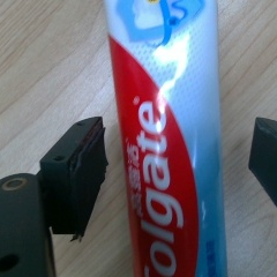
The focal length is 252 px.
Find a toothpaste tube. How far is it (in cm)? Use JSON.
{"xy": [166, 133], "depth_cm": 8.7}
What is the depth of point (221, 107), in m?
0.119
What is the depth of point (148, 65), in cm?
8.7
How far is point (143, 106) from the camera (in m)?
0.088
